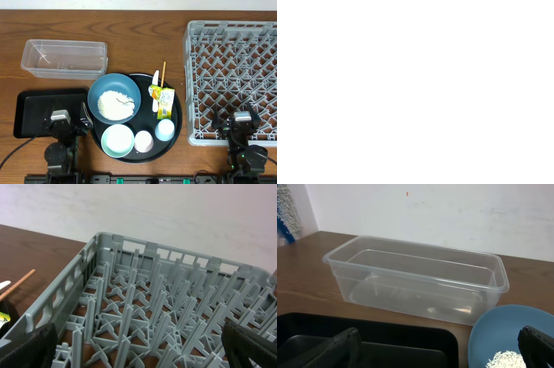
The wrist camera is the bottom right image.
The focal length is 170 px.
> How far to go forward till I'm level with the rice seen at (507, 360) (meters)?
0.091 meters
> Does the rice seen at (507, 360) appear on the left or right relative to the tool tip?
right
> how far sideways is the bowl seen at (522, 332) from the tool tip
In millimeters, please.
47 millimeters to the right
